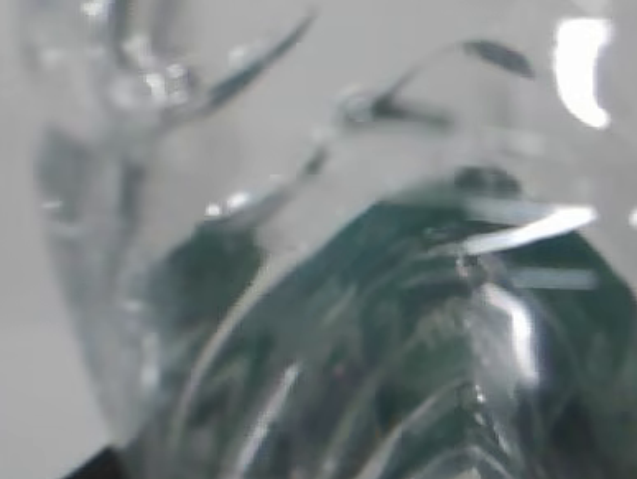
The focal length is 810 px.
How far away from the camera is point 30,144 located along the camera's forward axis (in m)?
0.35

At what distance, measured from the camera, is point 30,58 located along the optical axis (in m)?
0.33

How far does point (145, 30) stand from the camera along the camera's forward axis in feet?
1.07

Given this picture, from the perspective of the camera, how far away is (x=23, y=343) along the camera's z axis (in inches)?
15.06

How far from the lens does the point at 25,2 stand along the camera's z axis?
326mm

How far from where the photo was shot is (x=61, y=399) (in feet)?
1.35

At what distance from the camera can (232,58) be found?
319 millimetres

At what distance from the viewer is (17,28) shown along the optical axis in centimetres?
32.9

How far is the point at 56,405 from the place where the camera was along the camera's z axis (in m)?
0.41
